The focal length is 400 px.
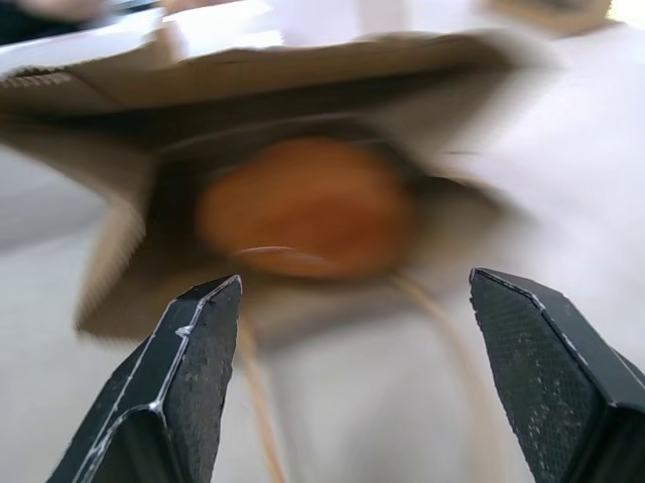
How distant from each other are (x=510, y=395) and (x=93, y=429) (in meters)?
0.077

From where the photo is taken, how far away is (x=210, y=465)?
0.074m

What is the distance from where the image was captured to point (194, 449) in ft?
0.217

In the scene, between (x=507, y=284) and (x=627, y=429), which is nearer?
(x=627, y=429)

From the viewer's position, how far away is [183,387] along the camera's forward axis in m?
0.064

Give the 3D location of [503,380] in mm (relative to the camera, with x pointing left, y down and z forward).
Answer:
(-41, 30, 85)

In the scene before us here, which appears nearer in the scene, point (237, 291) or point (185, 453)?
point (185, 453)

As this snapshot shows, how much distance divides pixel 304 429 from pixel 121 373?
0.101 m

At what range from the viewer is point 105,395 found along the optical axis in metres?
0.060

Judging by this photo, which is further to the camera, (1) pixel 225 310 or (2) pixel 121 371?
(1) pixel 225 310

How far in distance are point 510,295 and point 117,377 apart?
7.5 cm

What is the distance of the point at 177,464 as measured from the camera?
0.200 ft

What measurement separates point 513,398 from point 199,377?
0.063m

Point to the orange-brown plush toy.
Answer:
(303,206)

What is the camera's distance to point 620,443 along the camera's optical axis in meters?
0.056

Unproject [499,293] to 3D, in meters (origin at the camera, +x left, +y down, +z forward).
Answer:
(-0.041, 0.011, 0.088)

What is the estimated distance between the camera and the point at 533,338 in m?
0.073

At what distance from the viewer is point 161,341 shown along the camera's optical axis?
0.220ft
